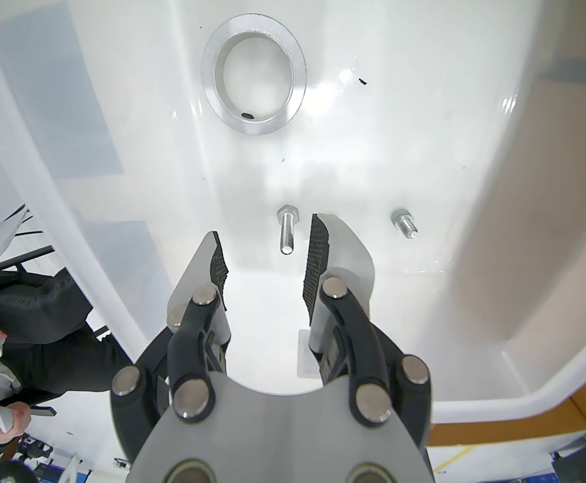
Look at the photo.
- So how far away from us is the white tray at pixel (477, 410) in this picture? Tell me briefly.
- It's about 0.12 m away.
- What's the camera depth reading for the point at (541, 206)? Tell me briefly.
- The depth is 0.11 m.
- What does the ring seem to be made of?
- It seems to be made of silvery metal.
- Camera distance of the point at (426, 152)? Tell me briefly.
- Its depth is about 0.14 m.
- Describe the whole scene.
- A gripper with two open fingers reaches into a shiny white bin holding a silvery ring, a longer bolt and a shorter bolt. Outside the bin, part of a person in dark clothing is visible at the left, and there is a cluttered area along the bottom.
- How far is the point at (333, 206) from the white tray at pixel (477, 410)? Tell me briefly.
- The distance is about 0.14 m.
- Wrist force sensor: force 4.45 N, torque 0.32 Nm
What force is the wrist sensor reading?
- The wrist sensor reads a force of 4.45 N.
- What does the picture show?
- A robot gripper is held open over a white bin containing a metal ring and two bolts.
